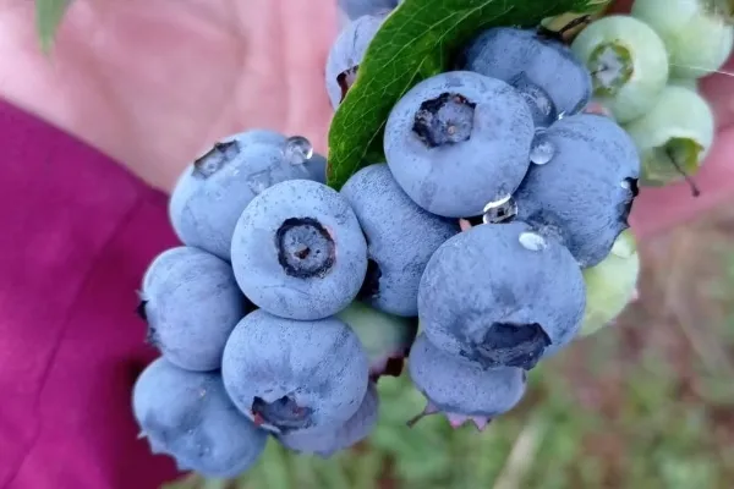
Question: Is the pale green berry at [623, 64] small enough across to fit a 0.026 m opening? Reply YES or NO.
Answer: YES

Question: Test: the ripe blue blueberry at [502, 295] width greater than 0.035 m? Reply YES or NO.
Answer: NO

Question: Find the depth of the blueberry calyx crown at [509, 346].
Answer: 0.110 m

